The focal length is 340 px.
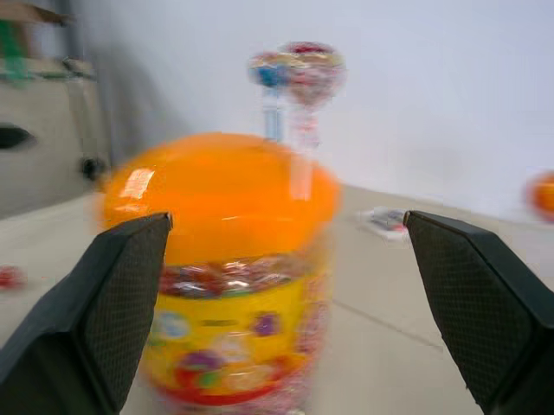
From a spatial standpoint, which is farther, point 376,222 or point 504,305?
point 376,222

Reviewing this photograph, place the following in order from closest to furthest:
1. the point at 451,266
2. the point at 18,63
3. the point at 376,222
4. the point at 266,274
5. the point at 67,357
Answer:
the point at 67,357 < the point at 451,266 < the point at 266,274 < the point at 376,222 < the point at 18,63

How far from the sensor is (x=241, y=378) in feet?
0.58

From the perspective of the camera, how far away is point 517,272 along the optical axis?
0.210ft

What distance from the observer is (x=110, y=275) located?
6.4 centimetres

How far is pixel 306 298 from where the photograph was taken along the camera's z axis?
17.8cm

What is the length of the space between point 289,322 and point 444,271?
0.358ft

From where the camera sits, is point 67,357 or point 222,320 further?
point 222,320

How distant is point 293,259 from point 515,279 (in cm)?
10.6

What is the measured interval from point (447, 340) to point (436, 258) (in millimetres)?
20

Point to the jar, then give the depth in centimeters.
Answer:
(226, 284), 15.4 centimeters

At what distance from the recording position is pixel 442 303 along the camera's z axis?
0.08 metres

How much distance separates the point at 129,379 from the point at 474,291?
0.07 metres

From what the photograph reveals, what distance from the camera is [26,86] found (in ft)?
2.81

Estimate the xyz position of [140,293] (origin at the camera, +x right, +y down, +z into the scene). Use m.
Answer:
(-0.030, 0.020, 0.077)

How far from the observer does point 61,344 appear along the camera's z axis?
0.178 ft

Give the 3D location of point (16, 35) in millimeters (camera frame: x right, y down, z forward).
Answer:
(-630, -424, 831)

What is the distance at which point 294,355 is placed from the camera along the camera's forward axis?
19.0 cm
